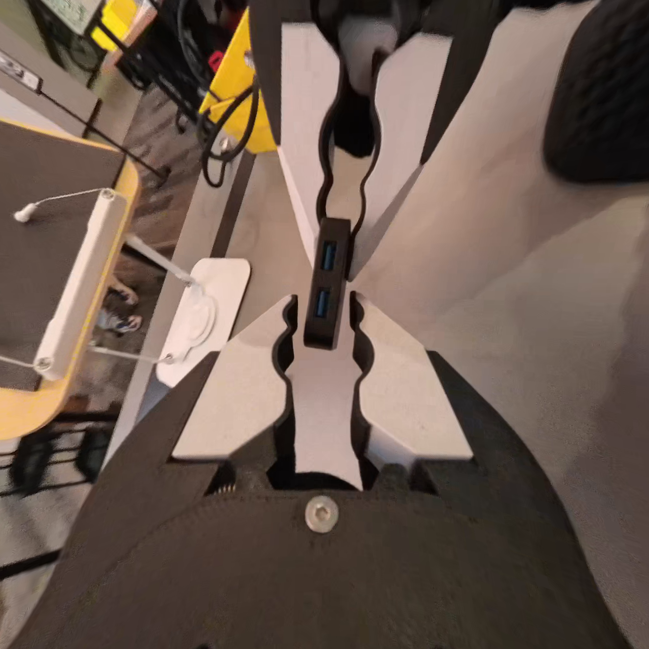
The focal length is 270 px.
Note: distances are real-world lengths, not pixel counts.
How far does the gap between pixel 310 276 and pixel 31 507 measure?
11.339 feet

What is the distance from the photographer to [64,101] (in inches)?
196.63

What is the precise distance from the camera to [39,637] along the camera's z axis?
3.9cm

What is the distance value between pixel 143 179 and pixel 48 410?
3.632 metres

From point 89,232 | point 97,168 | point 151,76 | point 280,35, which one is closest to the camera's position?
point 280,35

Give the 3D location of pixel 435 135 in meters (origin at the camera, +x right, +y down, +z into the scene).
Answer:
(0.046, -0.079, 0.114)

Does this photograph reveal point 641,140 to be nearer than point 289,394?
No

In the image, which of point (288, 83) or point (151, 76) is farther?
point (151, 76)

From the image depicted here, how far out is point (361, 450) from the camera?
0.077 metres

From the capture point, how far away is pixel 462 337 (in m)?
0.237

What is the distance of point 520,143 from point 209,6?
11.679 feet

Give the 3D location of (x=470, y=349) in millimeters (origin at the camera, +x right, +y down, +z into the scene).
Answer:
(124, 21, 230)

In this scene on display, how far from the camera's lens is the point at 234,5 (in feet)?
7.610

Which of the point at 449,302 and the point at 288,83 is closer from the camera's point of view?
the point at 288,83

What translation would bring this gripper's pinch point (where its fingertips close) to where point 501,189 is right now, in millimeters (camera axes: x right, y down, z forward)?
(164, -110, 101)

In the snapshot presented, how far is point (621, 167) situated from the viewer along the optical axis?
0.199 meters

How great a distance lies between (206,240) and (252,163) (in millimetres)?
167

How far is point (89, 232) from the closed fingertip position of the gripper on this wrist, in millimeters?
296

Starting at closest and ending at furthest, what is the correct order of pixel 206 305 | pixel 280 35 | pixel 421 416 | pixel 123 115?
pixel 421 416
pixel 280 35
pixel 206 305
pixel 123 115

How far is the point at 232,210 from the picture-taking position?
496 millimetres

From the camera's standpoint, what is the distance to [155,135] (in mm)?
3203

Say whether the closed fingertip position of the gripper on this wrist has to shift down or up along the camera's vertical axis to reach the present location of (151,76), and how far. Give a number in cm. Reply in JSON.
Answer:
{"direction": "up", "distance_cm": 89.5}

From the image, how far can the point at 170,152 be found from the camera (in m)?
2.786

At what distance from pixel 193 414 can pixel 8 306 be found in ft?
1.150

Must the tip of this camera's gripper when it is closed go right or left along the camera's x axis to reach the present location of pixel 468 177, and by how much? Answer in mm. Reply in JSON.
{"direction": "right", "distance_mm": 144}

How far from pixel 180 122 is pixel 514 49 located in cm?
358.4

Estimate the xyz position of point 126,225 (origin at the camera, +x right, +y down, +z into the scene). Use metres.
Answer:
(-0.236, -0.118, 0.325)
